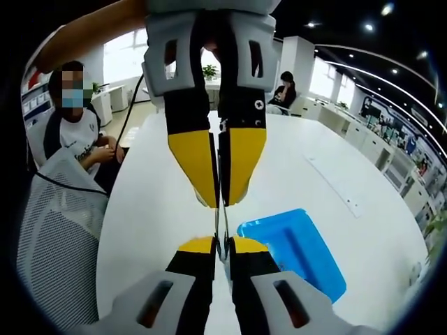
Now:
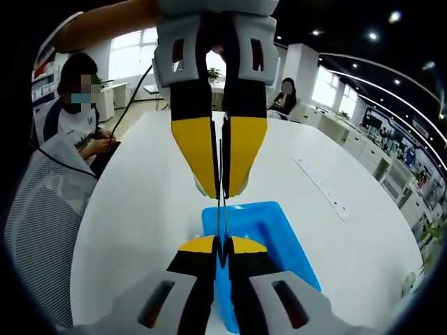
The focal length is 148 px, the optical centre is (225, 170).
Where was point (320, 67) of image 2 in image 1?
[317, 58]
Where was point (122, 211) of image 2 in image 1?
[142, 231]
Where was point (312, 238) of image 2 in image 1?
[332, 238]
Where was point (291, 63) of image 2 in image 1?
[288, 56]
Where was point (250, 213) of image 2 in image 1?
[277, 223]
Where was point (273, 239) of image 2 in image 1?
[300, 244]
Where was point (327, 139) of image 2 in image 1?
[331, 134]
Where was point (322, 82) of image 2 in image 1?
[319, 74]
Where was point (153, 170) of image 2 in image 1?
[168, 181]
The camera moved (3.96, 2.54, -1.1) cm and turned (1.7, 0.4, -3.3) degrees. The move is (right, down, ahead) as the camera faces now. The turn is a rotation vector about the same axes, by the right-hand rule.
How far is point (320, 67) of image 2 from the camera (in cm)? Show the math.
Match in image 1: (317, 58)
Lens distortion: too large to triangulate
Depth by eye ≈ 318.5 cm
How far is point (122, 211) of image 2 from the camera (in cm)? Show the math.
Match in image 1: (142, 231)
Lens distortion: too large to triangulate
Depth by eye ≈ 21.5 cm
